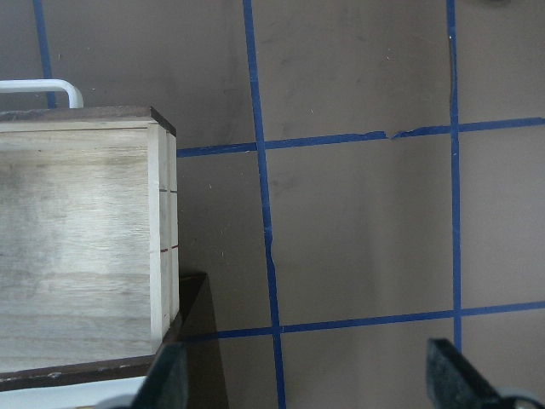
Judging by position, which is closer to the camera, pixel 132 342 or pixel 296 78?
pixel 132 342

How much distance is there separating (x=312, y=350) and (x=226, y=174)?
25.7 cm

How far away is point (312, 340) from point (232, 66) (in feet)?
1.180

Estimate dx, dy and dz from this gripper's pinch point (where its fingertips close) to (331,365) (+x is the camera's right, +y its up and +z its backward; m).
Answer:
(0.065, -0.153, -0.364)

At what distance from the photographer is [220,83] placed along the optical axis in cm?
47.0

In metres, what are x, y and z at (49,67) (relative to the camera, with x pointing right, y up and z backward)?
(-0.264, 0.164, -0.465)

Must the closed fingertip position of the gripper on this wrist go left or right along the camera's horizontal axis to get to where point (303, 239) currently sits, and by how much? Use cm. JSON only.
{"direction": "right", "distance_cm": 2.6}

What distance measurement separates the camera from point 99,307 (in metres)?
0.378

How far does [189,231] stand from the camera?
0.496 m

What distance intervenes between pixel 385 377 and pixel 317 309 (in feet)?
0.440

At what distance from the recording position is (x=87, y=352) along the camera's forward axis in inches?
14.89

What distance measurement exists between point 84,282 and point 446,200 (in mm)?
422

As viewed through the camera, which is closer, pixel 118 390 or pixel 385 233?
pixel 118 390

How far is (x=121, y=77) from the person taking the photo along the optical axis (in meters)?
0.468

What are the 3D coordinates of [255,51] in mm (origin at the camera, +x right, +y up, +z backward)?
(-21, 182, -465)

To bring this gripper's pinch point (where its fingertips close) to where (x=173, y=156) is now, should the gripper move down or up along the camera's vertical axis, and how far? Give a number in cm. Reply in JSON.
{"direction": "up", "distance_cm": 10.6}

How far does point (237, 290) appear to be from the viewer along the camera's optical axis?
1.666ft

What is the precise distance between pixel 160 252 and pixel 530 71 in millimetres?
473

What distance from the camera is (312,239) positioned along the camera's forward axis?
499 mm

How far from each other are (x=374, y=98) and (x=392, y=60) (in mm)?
48

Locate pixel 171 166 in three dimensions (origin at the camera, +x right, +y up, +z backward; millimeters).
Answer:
(-96, 37, -374)

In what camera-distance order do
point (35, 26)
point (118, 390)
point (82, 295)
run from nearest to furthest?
point (118, 390) < point (82, 295) < point (35, 26)

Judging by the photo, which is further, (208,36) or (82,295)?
(208,36)

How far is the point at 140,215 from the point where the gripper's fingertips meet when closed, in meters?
0.265

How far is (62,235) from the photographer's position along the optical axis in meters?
0.379

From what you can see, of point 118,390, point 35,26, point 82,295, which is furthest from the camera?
point 35,26

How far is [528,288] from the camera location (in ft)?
1.685
